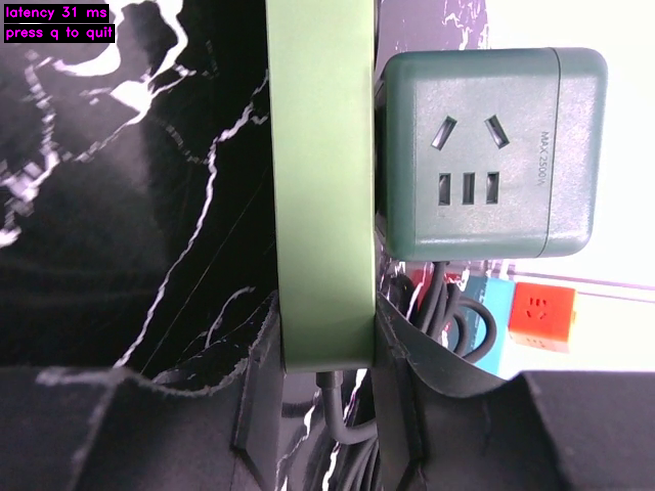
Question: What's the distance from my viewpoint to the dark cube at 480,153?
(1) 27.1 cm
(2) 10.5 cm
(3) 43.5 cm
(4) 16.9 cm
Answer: 2

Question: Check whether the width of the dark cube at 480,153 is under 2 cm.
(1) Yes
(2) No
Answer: 2

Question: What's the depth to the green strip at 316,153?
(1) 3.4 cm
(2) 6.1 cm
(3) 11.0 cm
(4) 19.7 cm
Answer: 3

